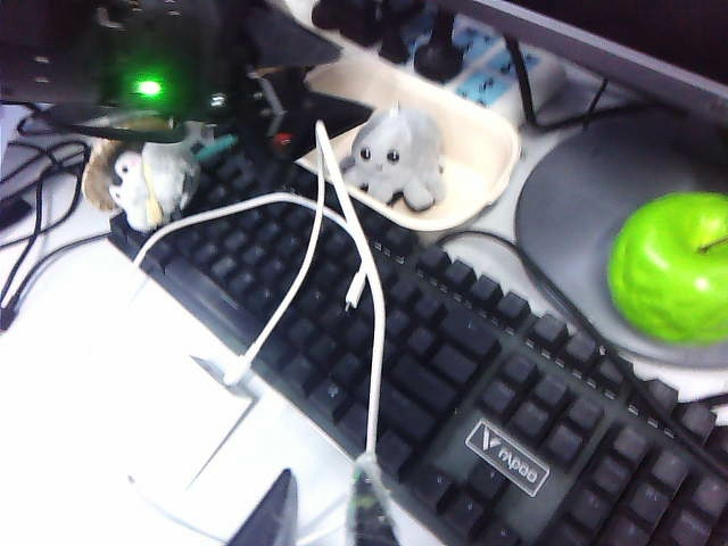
<question>how far apart the spot at column 272, row 473 and the spot at column 515, row 58
(in inches) Answer in JSON.</question>
<answer>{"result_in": 12.6}</answer>
<question>Along the viewing direction, how far away is the spot at column 451, row 179 (inches)? Answer in JSON.</question>
<answer>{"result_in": 15.6}</answer>
<question>how far is it the spot at column 451, row 179 to the spot at column 265, row 208
(in inches) Answer in JSON.</question>
<answer>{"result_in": 5.6}</answer>
<question>How distant is the spot at column 493, row 458 from the spot at column 436, row 207 (inches)? Answer in JSON.</question>
<answer>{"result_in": 7.3}</answer>
<question>Compute the depth of the spot at column 493, row 458 in camera coordinates. (in inches) Answer in JSON.</question>
<answer>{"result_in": 10.7}</answer>
<question>Tell me the distance from the camera to the spot at column 436, row 207. (in inches) Answer in JSON.</question>
<answer>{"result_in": 15.1}</answer>
<question>The spot at column 265, row 208 is how far from the camera (inches)? Answer in JSON.</question>
<answer>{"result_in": 14.4}</answer>
<question>quick check: the spot at column 272, row 473 or the spot at column 515, row 58 closer to cam? Answer in JSON.</question>
<answer>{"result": "spot at column 272, row 473"}</answer>
